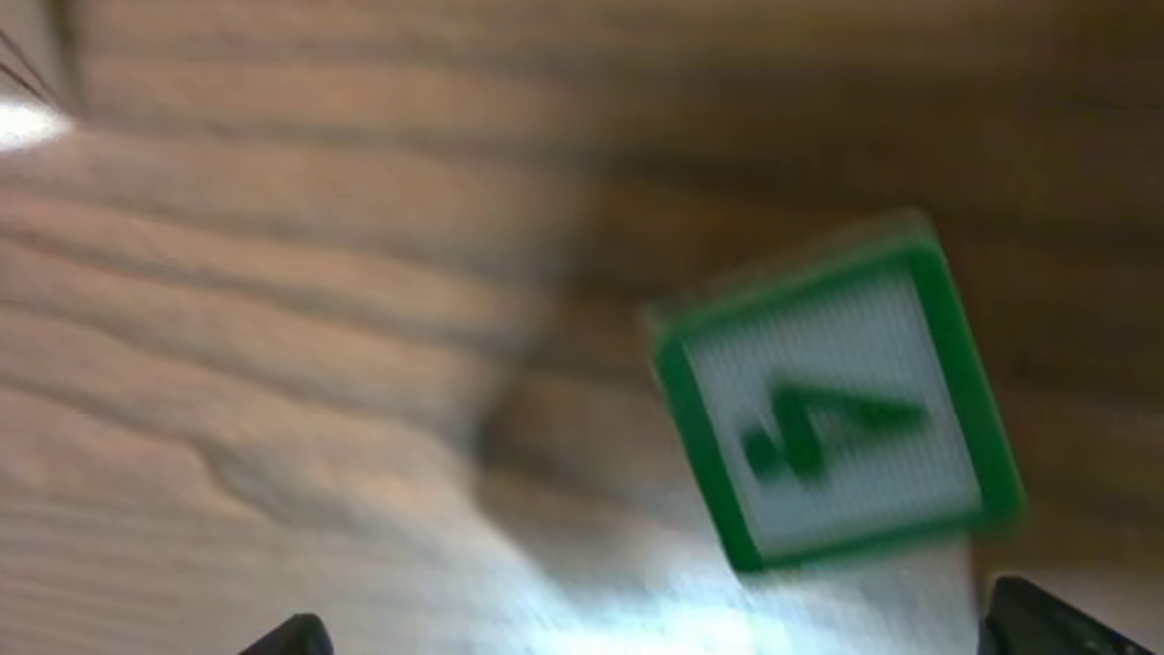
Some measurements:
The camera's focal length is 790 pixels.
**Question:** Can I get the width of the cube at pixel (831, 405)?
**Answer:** 29 millimetres

